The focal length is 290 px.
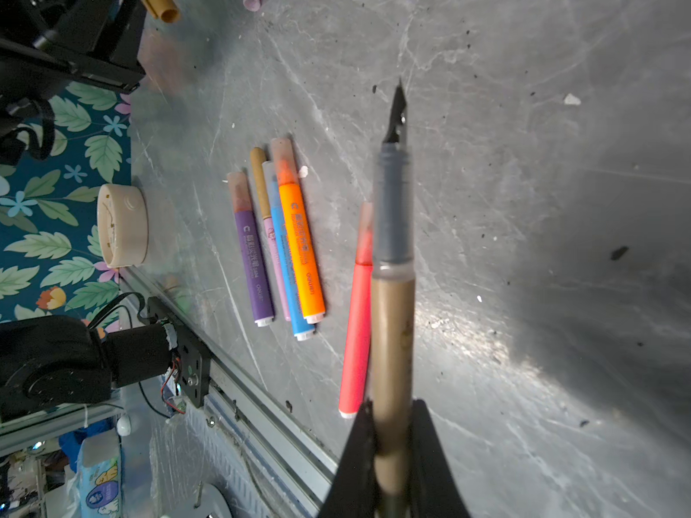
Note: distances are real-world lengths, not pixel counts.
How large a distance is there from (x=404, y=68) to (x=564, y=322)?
0.485ft

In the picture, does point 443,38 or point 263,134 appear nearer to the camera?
point 443,38

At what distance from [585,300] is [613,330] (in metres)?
0.014

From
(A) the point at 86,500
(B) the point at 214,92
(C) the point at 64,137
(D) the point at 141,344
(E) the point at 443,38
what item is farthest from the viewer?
(A) the point at 86,500

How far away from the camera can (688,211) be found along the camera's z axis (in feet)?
0.270

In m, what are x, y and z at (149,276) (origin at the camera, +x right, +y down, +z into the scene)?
(-0.312, 0.025, 0.529)

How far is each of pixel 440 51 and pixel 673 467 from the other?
0.193 m

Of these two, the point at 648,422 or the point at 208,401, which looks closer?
the point at 648,422

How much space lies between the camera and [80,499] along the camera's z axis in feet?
2.226

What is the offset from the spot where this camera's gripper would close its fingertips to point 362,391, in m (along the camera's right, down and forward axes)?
(-0.001, 0.034, 0.099)

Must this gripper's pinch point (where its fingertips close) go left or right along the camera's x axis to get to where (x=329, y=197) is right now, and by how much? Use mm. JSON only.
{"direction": "left", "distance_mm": 23}

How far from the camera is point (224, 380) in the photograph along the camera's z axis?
35.0 cm

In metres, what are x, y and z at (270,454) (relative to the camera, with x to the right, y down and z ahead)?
(-0.066, 0.170, 0.291)

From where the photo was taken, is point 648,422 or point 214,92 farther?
point 214,92

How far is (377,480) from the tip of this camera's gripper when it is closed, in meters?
0.019

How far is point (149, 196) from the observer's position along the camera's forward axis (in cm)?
50.5

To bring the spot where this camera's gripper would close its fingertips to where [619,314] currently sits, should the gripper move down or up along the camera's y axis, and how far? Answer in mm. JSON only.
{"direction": "up", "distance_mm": 27}

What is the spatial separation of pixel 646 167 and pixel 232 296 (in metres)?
0.332

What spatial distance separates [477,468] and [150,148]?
22.10 inches

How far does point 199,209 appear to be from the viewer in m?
0.372

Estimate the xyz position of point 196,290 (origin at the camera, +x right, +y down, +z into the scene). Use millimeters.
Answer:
(-178, 35, 393)

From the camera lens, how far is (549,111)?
11.0cm

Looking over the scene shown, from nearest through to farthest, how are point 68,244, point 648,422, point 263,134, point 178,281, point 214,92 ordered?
point 648,422 < point 263,134 < point 214,92 < point 178,281 < point 68,244

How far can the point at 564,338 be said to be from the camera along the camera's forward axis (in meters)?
0.113

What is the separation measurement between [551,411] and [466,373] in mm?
40

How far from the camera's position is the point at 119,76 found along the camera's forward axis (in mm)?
243

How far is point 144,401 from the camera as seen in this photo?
0.566m
